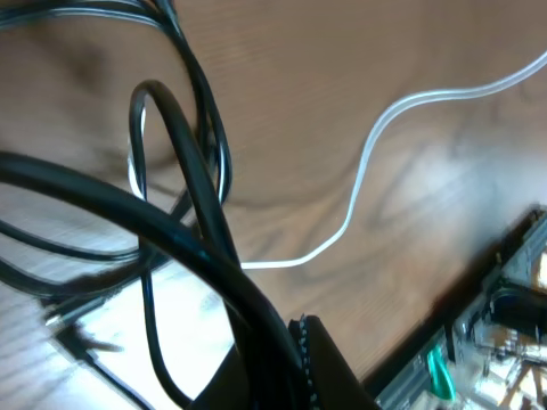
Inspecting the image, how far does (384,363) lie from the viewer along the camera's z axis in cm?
39.0

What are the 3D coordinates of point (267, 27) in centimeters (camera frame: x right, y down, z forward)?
(-0.4, -11.7, 24.3)

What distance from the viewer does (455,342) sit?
16.66 inches

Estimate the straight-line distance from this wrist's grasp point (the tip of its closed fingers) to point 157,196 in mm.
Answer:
149

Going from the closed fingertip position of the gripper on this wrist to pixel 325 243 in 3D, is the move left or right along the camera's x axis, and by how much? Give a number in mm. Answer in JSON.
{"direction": "right", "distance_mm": 41}

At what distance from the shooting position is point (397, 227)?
362mm

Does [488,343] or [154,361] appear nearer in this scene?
[154,361]

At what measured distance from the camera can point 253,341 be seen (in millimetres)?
71

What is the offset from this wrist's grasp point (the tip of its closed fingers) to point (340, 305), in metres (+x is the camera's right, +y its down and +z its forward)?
(0.058, 0.057, 0.237)

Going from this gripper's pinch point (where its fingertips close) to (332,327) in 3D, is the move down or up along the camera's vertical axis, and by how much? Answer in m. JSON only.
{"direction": "down", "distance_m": 0.076}

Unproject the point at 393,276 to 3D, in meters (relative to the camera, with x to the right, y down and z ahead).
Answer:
(0.123, 0.073, 0.373)

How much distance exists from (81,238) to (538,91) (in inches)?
23.28

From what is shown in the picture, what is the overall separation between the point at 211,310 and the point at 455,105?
0.33m

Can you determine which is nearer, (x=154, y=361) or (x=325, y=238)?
(x=154, y=361)

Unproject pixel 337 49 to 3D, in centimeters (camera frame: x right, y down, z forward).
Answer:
(4.9, -11.9, 28.1)

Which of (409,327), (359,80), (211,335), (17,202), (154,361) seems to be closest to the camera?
(17,202)

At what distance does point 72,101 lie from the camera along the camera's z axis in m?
0.19

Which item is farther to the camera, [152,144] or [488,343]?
[488,343]

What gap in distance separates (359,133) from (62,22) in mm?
219

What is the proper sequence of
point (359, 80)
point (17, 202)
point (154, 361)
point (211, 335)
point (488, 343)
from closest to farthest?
point (17, 202) < point (154, 361) < point (211, 335) < point (359, 80) < point (488, 343)

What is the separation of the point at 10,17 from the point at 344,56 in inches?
8.35

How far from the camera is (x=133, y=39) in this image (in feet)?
0.65

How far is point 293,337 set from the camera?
0.260 feet

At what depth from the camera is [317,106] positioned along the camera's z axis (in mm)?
279

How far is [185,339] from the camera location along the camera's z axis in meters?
0.25
